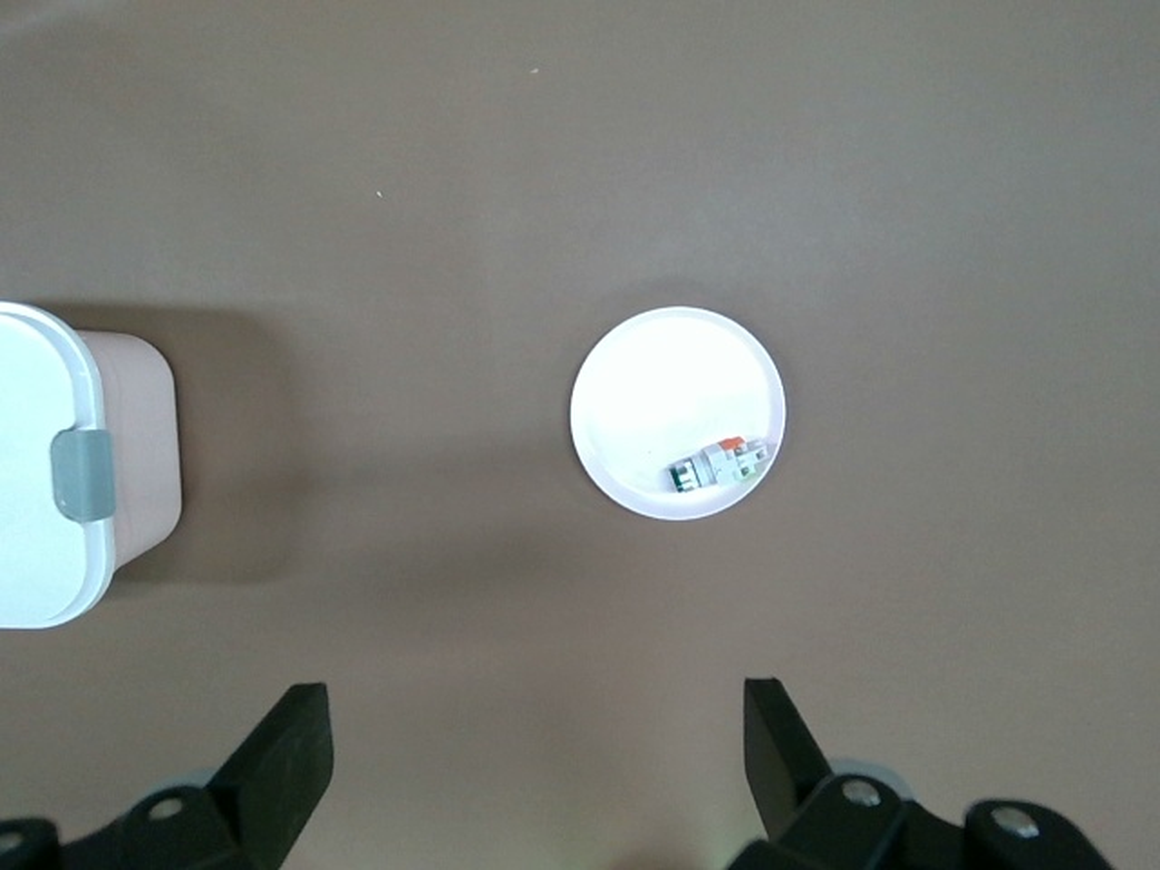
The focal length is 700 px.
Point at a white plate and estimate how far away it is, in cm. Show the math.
Pixel: (653, 388)
Opposite edges: (570, 413), (787, 413)
Span in pixels = 787 − 570 = 217 px
True span ≈ 18.9 cm
Distance = focal length × true span / span in pixels = 700 × 18.9 / 217 = 61.0 cm
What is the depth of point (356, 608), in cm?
66.5
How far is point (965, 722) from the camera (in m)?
0.656
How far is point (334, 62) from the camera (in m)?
0.592
